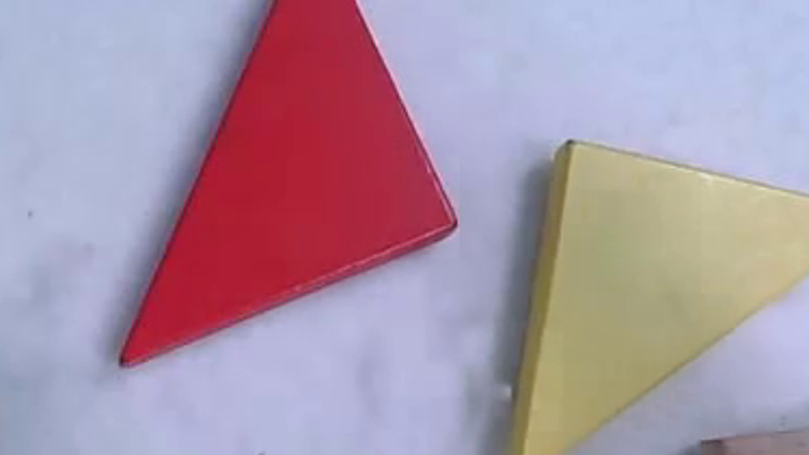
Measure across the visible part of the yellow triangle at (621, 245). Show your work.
True size ≈ 4.6 cm
Edges: (555, 153), (700, 354)
Apparent size = √((700 − 555)² + (354 − 153)²) = 248 px
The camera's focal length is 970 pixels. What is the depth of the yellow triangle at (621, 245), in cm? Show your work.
Distance = focal length × true size ÷ apparent size = 970 × 4.6 ÷ 248 = 18.0 cm
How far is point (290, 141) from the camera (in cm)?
17.8
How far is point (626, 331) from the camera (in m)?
0.180
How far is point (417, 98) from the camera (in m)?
0.191
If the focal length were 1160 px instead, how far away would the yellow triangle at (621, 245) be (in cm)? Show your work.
Distance = focal length × true size ÷ apparent size = 1160 × 4.6 ÷ 248 = 21.5 cm
